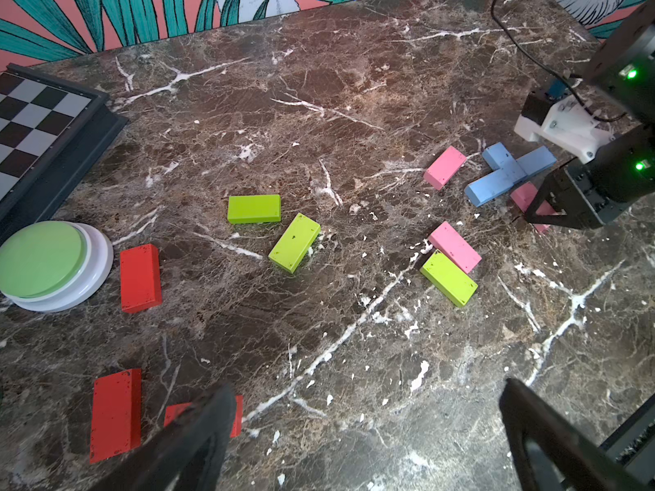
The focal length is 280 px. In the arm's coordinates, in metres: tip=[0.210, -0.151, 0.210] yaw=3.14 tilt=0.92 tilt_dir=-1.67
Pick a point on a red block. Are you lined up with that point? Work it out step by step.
Red block: pixel (115, 437)
Going straight down, the gripper lands at: (342, 383)
Gap right in the picture ≈ -0.188 m
Gap up in the picture ≈ -0.037 m
Picture right, in the arm's axes = (cos(yaw), sin(yaw)) = (cos(3.14), sin(3.14)) = (-1.000, 0.002)
Picture up, in the arm's axes = (-sin(yaw), cos(yaw)) = (-0.002, -1.000)
Move = gap right × picture right + gap up × picture up = -0.188 × (-1.000, 0.002) + (-0.037) × (-0.002, -1.000) = (0.188, 0.037) m
New position = tip + move = (0.210, -0.151) + (0.188, 0.037) = (0.398, -0.114) m
Distance to move = √(0.188² + 0.037²) = 0.192 m
Lined up (within 0.02 m)? 0.192 ≥ 0.02, so no
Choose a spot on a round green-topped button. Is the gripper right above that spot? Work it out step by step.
Round green-topped button: pixel (41, 261)
Going straight down, the gripper lands at: (342, 383)
Gap right in the picture ≈ -0.286 m
Gap up in the picture ≈ 0.098 m
Picture right, in the arm's axes = (cos(yaw), sin(yaw)) = (cos(3.14), sin(3.14)) = (-1.000, 0.002)
Picture up, in the arm's axes = (-sin(yaw), cos(yaw)) = (-0.002, -1.000)
Move = gap right × picture right + gap up × picture up = -0.286 × (-1.000, 0.002) + 0.098 × (-0.002, -1.000) = (0.286, -0.099) m
New position = tip + move = (0.210, -0.151) + (0.286, -0.099) = (0.496, -0.250) m
Distance to move = √(0.286² + (-0.099)²) = 0.303 m
Lined up (within 0.02 m)? 0.303 ≥ 0.02, so no
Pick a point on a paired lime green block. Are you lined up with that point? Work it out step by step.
Paired lime green block: pixel (440, 270)
Going straight down, the gripper lands at: (342, 383)
Gap right in the picture ≈ 0.107 m
Gap up in the picture ≈ 0.109 m
Picture right, in the arm's axes = (cos(yaw), sin(yaw)) = (cos(3.14), sin(3.14)) = (-1.000, 0.002)
Picture up, in the arm's axes = (-sin(yaw), cos(yaw)) = (-0.002, -1.000)
Move = gap right × picture right + gap up × picture up = 0.107 × (-1.000, 0.002) + 0.109 × (-0.002, -1.000) = (-0.107, -0.109) m
New position = tip + move = (0.210, -0.151) + (-0.107, -0.109) = (0.103, -0.260) m
Distance to move = √((-0.107)² + (-0.109)²) = 0.153 m
Lined up (within 0.02 m)? 0.153 ≥ 0.02, so no
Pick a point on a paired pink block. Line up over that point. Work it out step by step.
Paired pink block: pixel (451, 159)
Going straight down, the gripper lands at: (342, 383)
Gap right in the picture ≈ 0.141 m
Gap up in the picture ≈ 0.260 m
Picture right, in the arm's axes = (cos(yaw), sin(yaw)) = (cos(3.14), sin(3.14)) = (-1.000, 0.002)
Picture up, in the arm's axes = (-sin(yaw), cos(yaw)) = (-0.002, -1.000)
Move = gap right × picture right + gap up × picture up = 0.141 × (-1.000, 0.002) + 0.260 × (-0.002, -1.000) = (-0.142, -0.260) m
New position = tip + move = (0.210, -0.151) + (-0.142, -0.260) = (0.068, -0.411) m
Distance to move = √((-0.142)² + (-0.260)²) = 0.296 m
Lined up before moving (within 0.02 m)? 0.296 ≥ 0.02, so no
